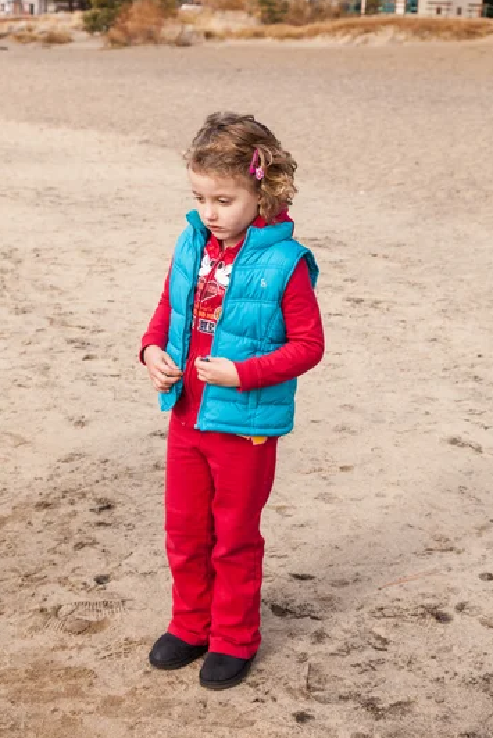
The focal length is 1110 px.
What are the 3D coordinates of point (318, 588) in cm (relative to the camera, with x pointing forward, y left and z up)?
(337, -22, -66)

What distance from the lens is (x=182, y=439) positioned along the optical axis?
2748mm

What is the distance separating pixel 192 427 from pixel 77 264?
4891mm

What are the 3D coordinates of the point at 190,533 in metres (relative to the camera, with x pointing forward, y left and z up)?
(2.82, 0.14, -0.42)

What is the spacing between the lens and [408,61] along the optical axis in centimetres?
2350

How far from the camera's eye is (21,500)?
12.9 feet

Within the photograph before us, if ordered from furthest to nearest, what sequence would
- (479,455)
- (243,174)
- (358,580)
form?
(479,455)
(358,580)
(243,174)

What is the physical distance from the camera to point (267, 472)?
2.74 meters

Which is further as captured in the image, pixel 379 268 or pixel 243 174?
pixel 379 268

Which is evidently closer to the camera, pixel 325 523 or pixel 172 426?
pixel 172 426

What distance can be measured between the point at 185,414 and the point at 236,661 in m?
0.66

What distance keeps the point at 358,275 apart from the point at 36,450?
11.1 feet

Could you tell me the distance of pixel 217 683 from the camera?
2.81 metres

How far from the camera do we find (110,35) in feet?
109

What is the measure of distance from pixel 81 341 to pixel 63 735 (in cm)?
335

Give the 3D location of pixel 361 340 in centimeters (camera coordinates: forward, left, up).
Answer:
(588, -61, 15)

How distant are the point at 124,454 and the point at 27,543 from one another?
83 cm

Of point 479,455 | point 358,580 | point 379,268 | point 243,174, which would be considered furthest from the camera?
point 379,268

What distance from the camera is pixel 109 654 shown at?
298cm

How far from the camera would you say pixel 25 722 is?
8.71ft

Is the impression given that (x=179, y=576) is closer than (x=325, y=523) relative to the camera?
Yes

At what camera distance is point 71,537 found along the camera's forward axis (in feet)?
11.9

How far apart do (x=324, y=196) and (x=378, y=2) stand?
29188 mm
